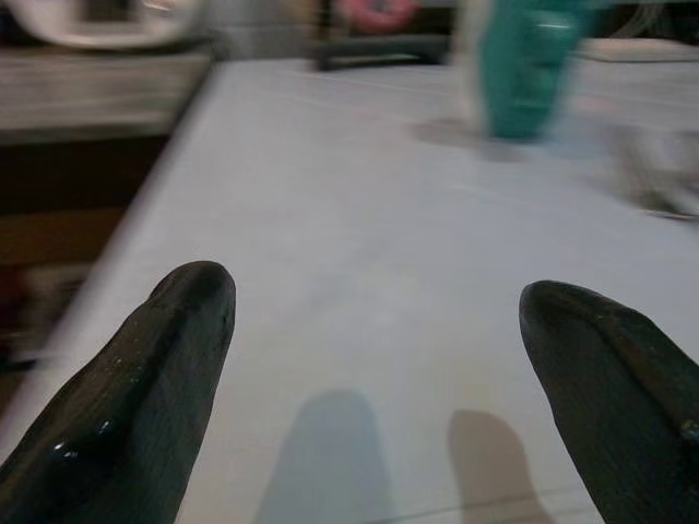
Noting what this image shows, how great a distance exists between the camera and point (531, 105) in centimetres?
29.1

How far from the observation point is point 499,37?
283mm

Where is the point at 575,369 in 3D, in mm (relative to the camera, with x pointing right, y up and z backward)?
(40, -20, -80)

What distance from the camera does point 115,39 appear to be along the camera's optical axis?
722mm

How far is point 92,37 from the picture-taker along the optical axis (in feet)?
2.365

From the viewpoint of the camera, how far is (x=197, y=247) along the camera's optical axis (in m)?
0.204

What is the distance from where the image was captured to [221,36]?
3.059 feet

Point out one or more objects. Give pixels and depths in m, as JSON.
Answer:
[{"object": "mug", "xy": [524, 67], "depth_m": 0.278}]

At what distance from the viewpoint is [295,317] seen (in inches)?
6.28

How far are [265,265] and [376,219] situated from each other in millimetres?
63

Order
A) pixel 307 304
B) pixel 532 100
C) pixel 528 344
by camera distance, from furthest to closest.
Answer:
pixel 532 100, pixel 307 304, pixel 528 344

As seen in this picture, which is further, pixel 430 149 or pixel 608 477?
pixel 430 149

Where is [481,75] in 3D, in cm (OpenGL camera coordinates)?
(8.6, 12.6, -30.5)

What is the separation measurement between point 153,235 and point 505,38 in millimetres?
241

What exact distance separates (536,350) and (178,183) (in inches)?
9.47

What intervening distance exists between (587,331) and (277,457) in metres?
0.079

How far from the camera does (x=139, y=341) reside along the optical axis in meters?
0.067

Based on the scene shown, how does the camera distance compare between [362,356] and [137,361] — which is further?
[362,356]
